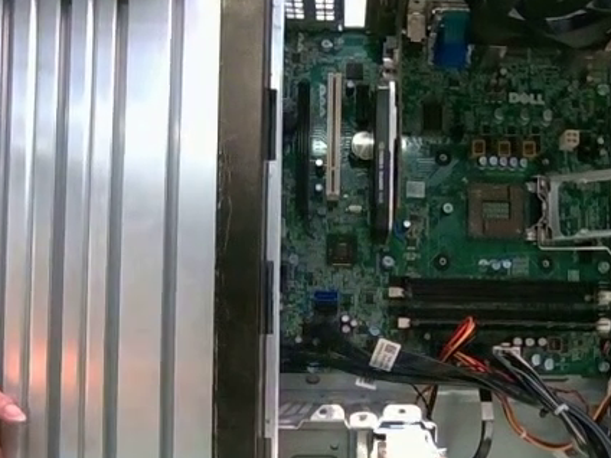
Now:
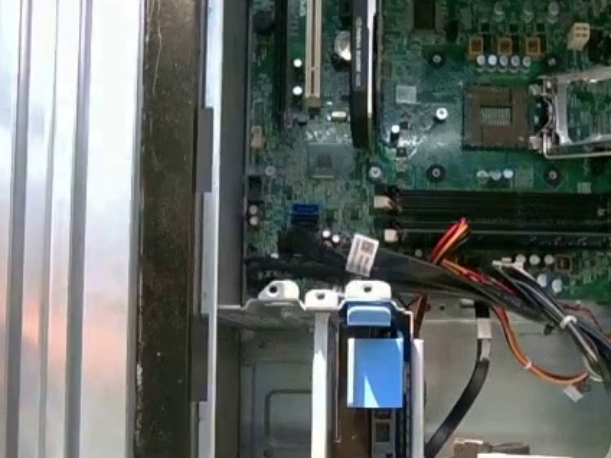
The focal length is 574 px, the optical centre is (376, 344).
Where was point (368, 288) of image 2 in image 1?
[402, 410]
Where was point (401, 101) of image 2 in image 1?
[411, 195]
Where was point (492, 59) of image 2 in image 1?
[492, 160]
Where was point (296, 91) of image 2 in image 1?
[317, 187]
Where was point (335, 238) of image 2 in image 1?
[352, 322]
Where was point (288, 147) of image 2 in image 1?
[309, 237]
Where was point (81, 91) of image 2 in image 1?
[115, 178]
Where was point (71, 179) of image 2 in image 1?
[106, 260]
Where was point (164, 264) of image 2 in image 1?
[235, 399]
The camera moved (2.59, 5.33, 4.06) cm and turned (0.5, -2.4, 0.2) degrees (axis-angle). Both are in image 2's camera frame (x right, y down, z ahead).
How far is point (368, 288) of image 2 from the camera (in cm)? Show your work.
Match in image 1: (402, 410)
Lens distortion: small
With the camera's turn undone = (402, 410) rotated by (-0.5, 2.4, -0.2) degrees = (426, 415)
Disparity in y = 415 − 288 = 127 px
Pixels from centre = 415 − 344 = 71 px
Depth = (focal length × move down − pixels from centre × move ahead) ÷ disparity = (574 × 5.33 − 71 × 4.06) ÷ 127 = (3059.42 − 288.26) ÷ 127 = 2771.16 ÷ 127 = 21.8 cm
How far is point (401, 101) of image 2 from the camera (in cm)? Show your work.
Match in image 1: (411, 195)
Lens distortion: small
With the camera's turn undone = (411, 195) rotated by (-0.5, 2.4, -0.2) degrees = (435, 200)
Disparity in y = 200 − 101 = 99 px
Pixels from centre = 200 − 344 = -144 px
Depth = (focal length × move down − pixels from centre × move ahead) ÷ disparity = (574 × 5.33 − (-144) × 4.06) ÷ 99 = (3059.42 − (-584.64)) ÷ 99 = 3644.06 ÷ 99 = 36.8 cm
